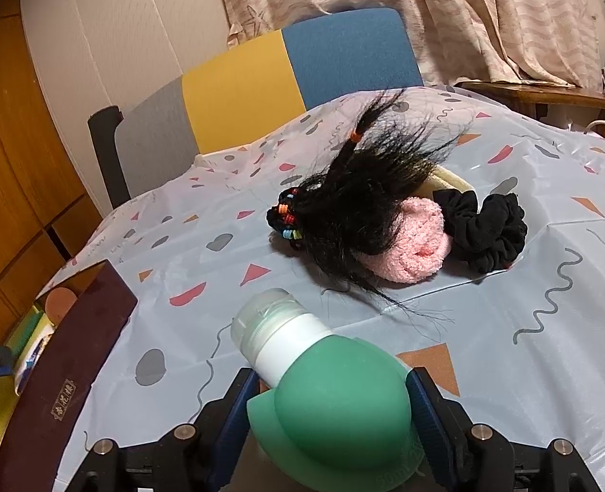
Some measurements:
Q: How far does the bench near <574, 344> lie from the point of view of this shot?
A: 8.8 centimeters.
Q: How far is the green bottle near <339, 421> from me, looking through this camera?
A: 7.5 centimeters.
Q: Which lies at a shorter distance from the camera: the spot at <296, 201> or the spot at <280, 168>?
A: The spot at <296, 201>.
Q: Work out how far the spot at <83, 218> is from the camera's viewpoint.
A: 127.1 centimeters.
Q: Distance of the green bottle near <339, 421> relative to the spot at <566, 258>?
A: 15.8 centimeters.
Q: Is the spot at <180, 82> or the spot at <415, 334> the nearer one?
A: The spot at <415, 334>.
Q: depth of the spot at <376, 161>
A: 15.5 centimeters.
